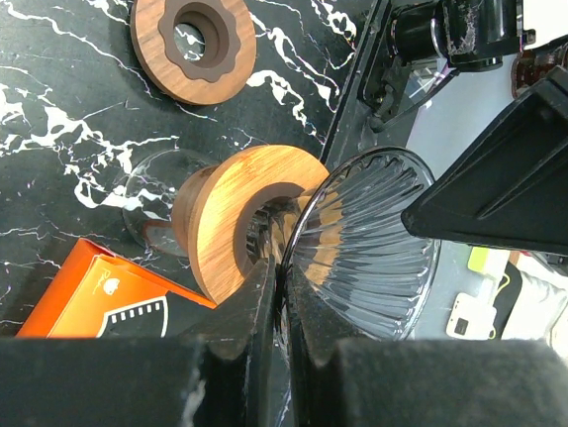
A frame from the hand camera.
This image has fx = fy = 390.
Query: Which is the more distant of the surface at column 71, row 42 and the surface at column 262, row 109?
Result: surface at column 262, row 109
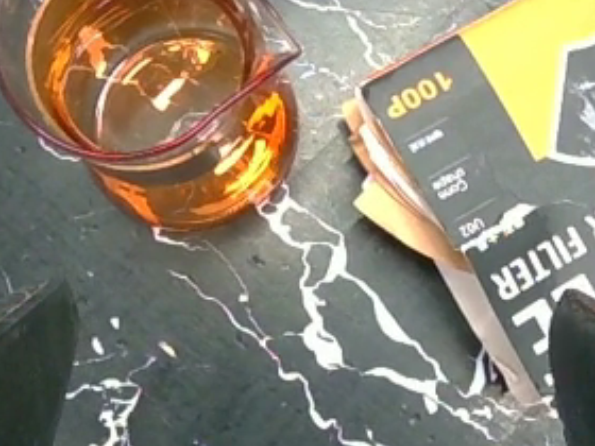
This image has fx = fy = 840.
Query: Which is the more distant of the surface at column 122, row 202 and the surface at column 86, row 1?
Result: surface at column 122, row 202
